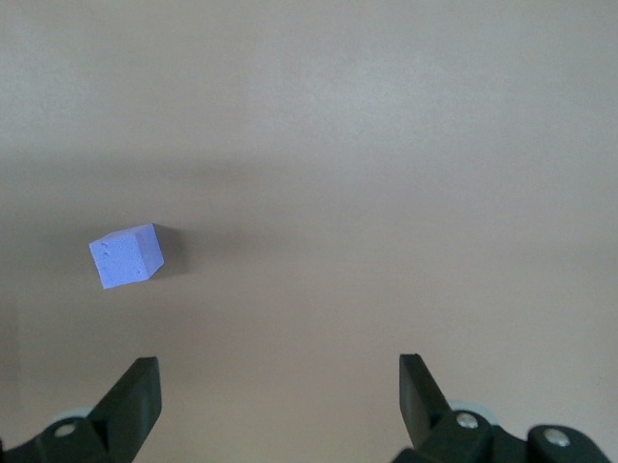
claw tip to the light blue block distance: 391 millimetres
